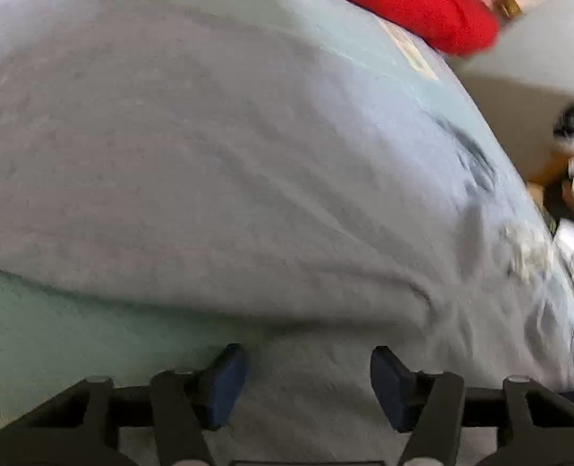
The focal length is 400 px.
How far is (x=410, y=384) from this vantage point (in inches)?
4.13

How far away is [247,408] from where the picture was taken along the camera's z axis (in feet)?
0.474

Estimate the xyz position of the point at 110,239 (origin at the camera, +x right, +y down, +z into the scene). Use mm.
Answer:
(-68, 2, 142)

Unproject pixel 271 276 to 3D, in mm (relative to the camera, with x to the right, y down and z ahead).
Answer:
(-7, 19, 171)

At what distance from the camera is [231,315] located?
0.157 m

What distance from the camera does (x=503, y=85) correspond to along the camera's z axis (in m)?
1.536

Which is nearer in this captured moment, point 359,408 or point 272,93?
point 359,408

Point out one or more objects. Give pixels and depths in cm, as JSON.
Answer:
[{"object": "grey sweatpants", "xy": [184, 151], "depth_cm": 18.6}]

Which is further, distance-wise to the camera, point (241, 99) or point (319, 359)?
point (241, 99)

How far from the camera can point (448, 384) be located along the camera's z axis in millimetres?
96

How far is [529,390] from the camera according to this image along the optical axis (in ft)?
0.272

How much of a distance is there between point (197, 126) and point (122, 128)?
0.042 meters

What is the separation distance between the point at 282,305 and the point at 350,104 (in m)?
0.203

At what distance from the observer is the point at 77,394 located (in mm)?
86

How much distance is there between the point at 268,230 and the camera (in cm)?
18.6

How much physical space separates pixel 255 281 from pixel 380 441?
0.091m

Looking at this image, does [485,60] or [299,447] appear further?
[485,60]

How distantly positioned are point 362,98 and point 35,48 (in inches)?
10.19
